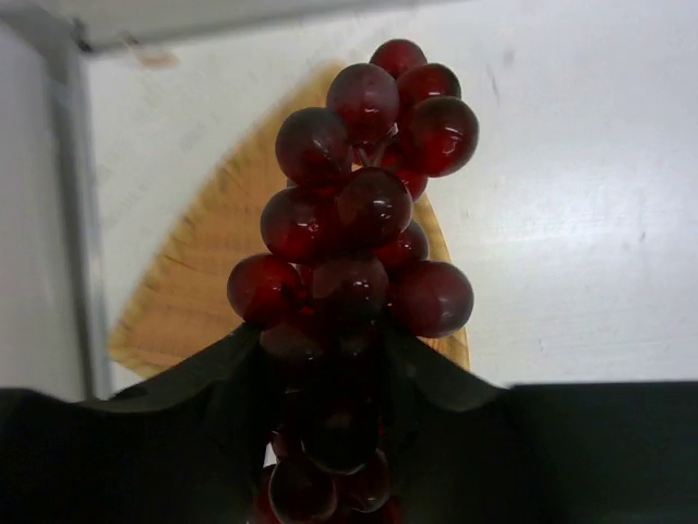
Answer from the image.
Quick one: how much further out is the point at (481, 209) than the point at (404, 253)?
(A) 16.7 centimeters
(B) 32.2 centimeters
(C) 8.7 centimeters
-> A
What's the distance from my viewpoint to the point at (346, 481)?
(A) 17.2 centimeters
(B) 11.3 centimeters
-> B
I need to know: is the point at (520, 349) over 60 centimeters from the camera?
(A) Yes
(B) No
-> B
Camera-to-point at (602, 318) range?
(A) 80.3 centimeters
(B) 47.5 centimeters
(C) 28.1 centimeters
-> C
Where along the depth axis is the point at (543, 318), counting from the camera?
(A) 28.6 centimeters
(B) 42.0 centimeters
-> A
